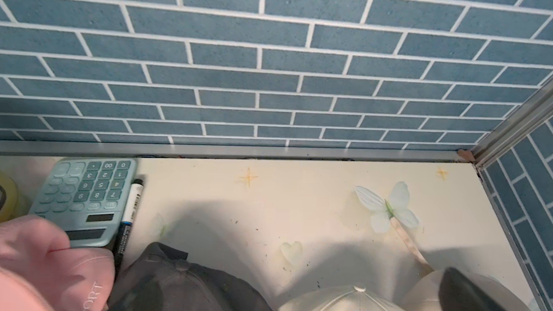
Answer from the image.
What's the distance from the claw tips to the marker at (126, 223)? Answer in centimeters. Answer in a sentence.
Right now, the marker at (126, 223) is 40.7 cm from the gripper tips.
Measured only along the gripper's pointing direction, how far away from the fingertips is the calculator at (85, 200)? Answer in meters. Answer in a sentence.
The approach depth from the fingertips to the calculator at (85, 200) is about 0.253 m.
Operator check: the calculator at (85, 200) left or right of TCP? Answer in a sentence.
To reach the calculator at (85, 200), the hand has to go left.
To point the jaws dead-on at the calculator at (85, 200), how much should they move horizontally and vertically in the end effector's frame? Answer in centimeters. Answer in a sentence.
In the gripper's own frame, pointing the fingers straight at the calculator at (85, 200) calls for a shift of 30.8 cm left and 19.0 cm down.
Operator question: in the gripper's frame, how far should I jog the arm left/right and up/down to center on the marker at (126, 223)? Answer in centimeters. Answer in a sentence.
The alignment correction needed for the marker at (126, 223) in the end effector's frame is 24.7 cm left and 21.8 cm down.
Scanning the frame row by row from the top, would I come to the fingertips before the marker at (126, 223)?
No.
